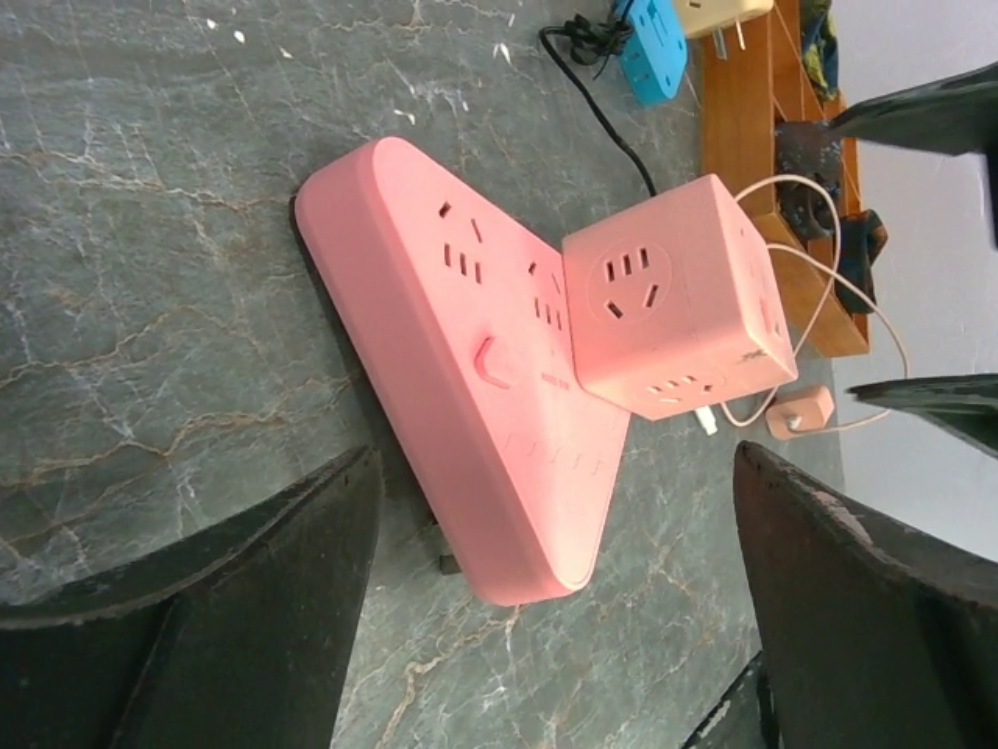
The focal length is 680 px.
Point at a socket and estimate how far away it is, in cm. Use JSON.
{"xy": [440, 276], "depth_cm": 17.5}
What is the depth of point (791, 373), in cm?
23.2
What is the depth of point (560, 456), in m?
0.201
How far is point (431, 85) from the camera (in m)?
0.233
